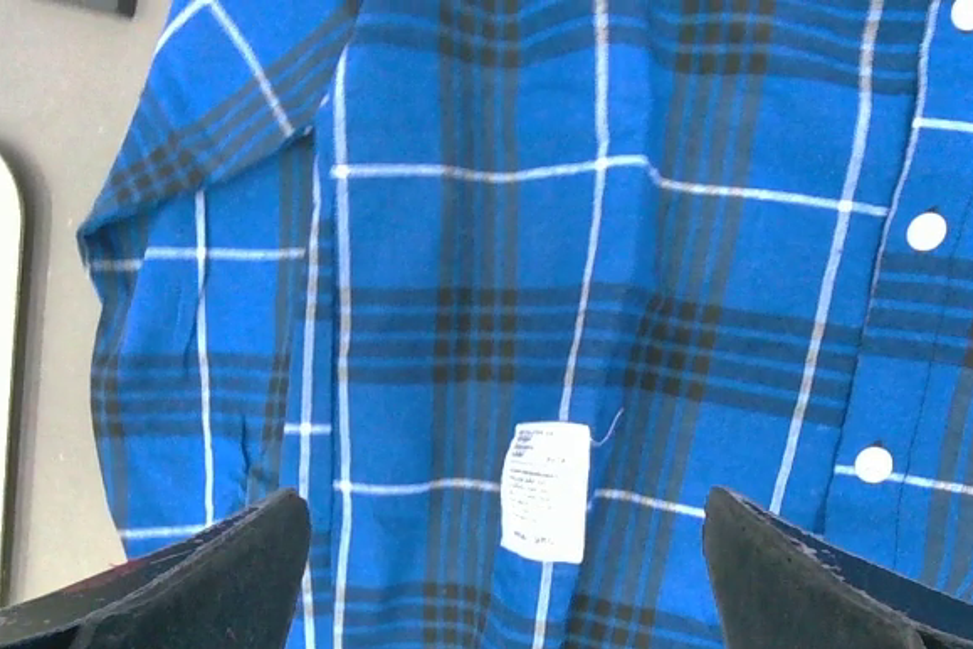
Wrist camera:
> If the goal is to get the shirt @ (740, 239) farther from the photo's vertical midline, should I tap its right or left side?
left
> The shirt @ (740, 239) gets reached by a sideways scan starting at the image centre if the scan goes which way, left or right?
right
